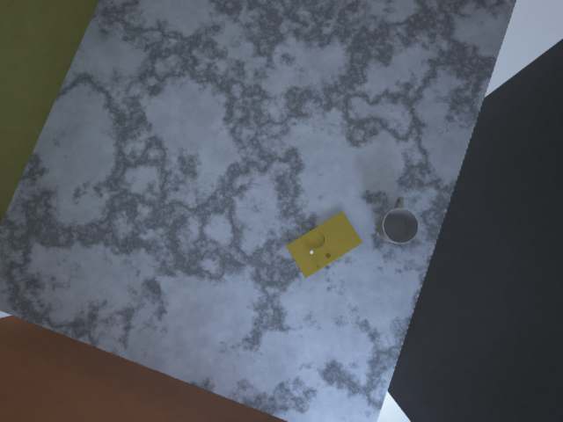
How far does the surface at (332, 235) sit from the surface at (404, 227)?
177 millimetres
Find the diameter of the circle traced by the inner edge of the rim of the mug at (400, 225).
78 millimetres
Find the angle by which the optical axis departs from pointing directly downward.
6 deg
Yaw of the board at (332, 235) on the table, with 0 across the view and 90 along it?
32 deg
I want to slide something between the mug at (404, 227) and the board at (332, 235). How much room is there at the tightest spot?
46 millimetres
